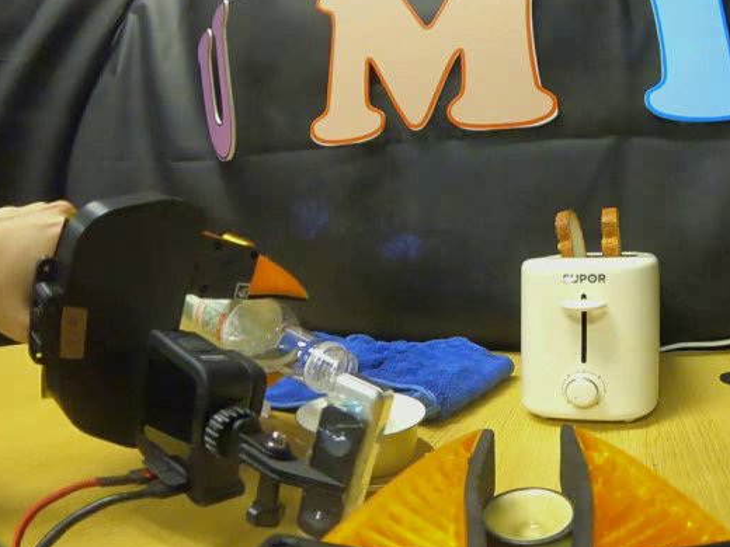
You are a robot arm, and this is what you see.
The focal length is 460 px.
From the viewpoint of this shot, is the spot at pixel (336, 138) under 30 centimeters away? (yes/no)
No
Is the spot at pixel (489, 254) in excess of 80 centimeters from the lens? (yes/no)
No
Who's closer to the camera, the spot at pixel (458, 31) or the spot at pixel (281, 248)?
spot at pixel (458, 31)
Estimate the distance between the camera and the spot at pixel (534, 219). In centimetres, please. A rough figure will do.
56
